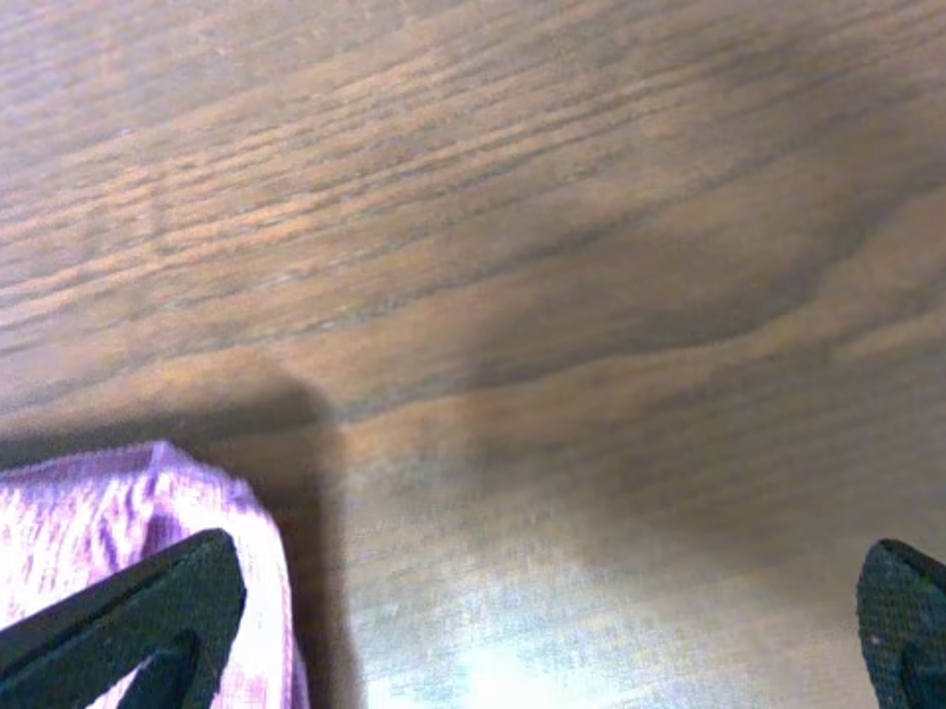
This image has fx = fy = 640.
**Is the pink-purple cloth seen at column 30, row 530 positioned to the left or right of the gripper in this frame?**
left

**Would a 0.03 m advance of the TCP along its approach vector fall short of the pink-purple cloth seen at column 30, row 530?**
Yes

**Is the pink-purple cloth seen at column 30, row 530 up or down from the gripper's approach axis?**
Down

